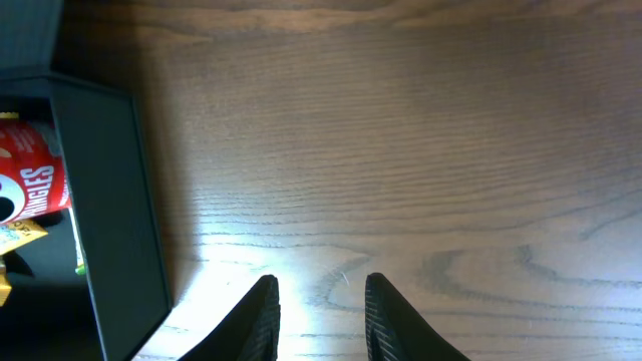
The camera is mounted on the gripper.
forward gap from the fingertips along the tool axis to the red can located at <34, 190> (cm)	10.6
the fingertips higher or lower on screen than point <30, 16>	lower
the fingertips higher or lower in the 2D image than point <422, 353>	higher
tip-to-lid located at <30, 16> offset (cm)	left 16.2, then up 7.9, then forward 12.9
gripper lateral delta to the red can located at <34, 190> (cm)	left 17.6
